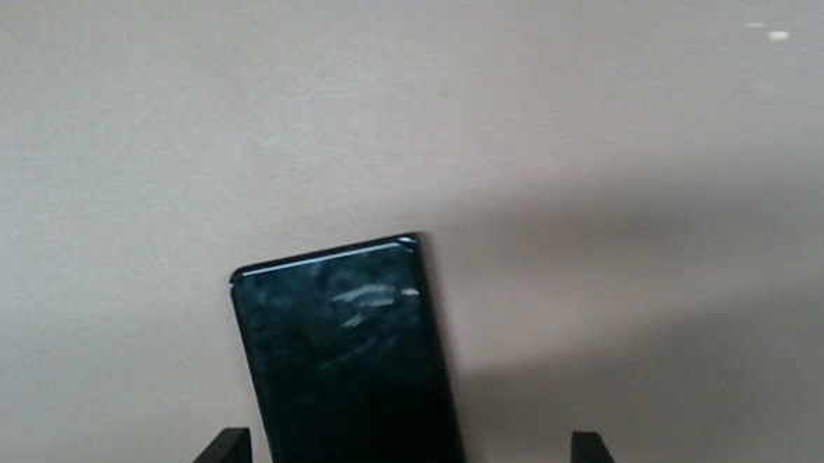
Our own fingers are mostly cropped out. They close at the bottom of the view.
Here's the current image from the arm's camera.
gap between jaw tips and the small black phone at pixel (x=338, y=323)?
Approx. 0.057 meters.

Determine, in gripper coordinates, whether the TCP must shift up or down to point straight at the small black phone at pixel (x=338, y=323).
Up.

